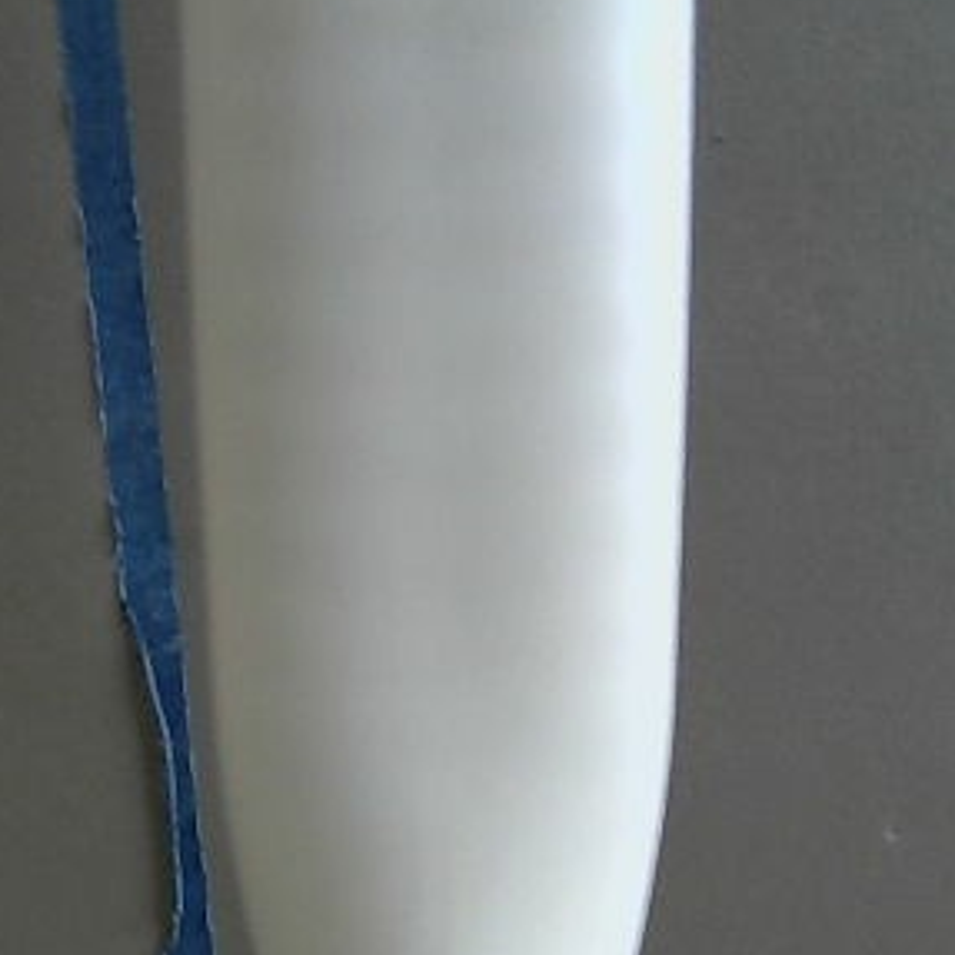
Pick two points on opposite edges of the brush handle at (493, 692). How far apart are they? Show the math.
Physical span ~ 3.6 cm
Opposite edges: (211, 692), (670, 692)
Apparent span = 670 - 211 = 459 px
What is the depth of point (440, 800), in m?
0.11
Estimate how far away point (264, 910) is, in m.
0.12
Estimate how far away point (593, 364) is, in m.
0.11
